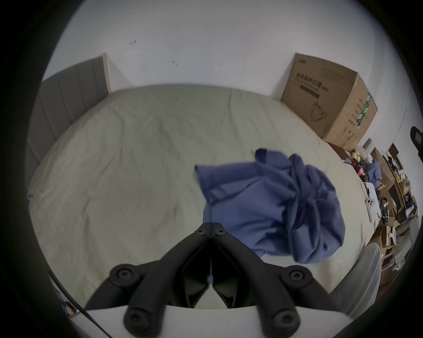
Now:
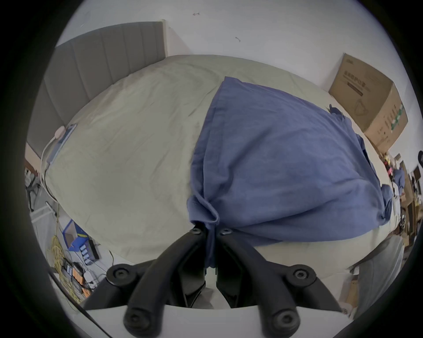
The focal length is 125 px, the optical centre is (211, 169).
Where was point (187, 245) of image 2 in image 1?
on the gripper
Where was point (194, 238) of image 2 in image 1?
on the gripper
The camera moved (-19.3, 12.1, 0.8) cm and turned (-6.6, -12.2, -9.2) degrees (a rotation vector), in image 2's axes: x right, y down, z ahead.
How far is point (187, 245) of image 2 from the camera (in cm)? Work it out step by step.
Match in image 1: it moves with the camera, so can't triangulate
Depth ~ 7.1 cm
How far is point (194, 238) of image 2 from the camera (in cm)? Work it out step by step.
Match in image 1: it moves with the camera, so can't triangulate
Depth ~ 8.0 cm
